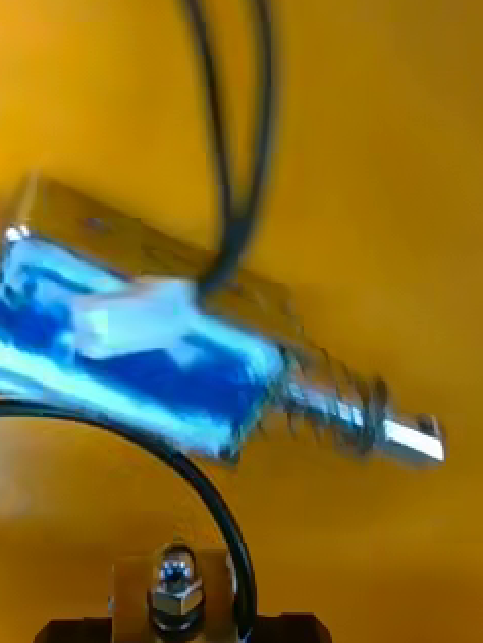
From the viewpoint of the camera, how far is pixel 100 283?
6.8 centimetres

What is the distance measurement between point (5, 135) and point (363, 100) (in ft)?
0.112

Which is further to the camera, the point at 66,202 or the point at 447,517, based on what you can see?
the point at 447,517

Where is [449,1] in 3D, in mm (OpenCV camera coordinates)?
(18, -29, 70)

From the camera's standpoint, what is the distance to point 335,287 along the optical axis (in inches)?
3.48

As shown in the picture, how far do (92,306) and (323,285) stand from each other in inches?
1.34

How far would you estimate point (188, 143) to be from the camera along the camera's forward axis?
7.6 centimetres

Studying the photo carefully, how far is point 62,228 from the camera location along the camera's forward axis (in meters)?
0.070

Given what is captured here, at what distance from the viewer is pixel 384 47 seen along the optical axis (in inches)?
2.85

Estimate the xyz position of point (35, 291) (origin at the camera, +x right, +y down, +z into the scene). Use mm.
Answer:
(-18, -3, 68)

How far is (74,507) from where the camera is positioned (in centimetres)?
10.7

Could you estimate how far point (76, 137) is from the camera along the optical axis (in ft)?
0.244

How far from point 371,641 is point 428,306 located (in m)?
0.066

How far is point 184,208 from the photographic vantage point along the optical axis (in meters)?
0.080

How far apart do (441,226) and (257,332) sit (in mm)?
24

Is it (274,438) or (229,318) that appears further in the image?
(274,438)

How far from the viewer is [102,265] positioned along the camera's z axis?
0.223 ft

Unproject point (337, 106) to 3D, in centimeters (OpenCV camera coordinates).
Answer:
(0.9, -2.0, 7.5)

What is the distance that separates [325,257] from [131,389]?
26 mm

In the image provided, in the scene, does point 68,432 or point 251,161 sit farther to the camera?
point 68,432
